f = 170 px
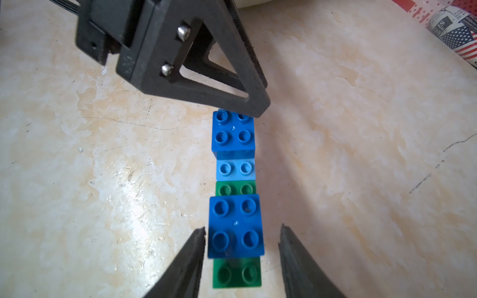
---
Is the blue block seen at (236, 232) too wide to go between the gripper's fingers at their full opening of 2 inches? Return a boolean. False
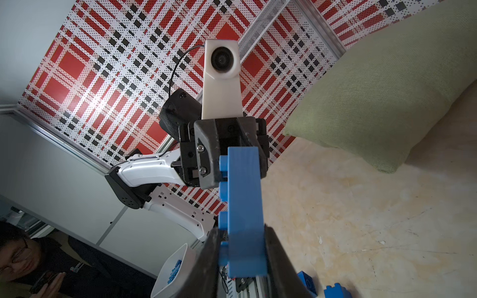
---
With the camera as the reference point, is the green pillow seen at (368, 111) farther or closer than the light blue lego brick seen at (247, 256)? Farther
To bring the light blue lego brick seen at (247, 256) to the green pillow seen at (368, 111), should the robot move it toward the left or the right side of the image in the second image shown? Right
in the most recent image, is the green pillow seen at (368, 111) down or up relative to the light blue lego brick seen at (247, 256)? Up
